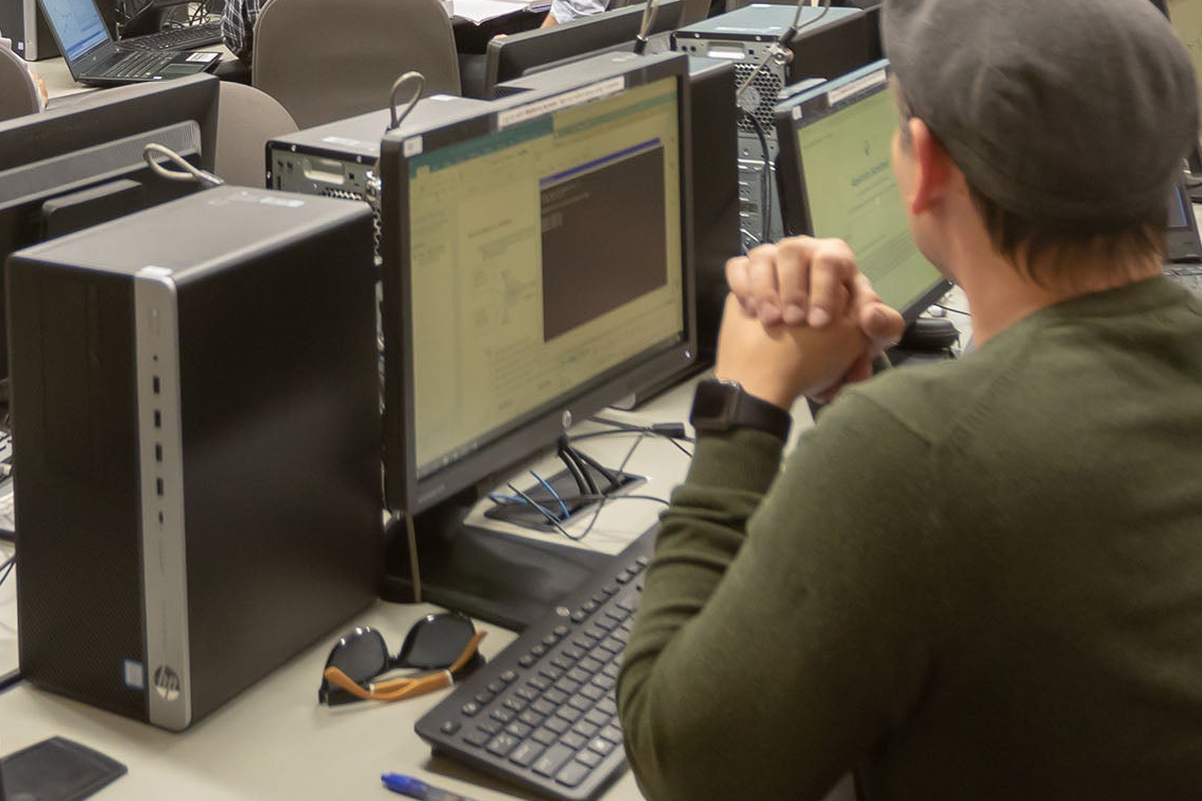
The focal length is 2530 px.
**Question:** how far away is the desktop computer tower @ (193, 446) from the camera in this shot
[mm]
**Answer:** 1867 millimetres.

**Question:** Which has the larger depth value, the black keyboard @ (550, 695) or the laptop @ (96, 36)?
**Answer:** The laptop.

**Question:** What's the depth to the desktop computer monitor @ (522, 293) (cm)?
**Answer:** 215.6 centimetres.

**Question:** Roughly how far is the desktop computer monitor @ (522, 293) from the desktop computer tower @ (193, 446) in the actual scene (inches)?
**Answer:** 14.5 inches.

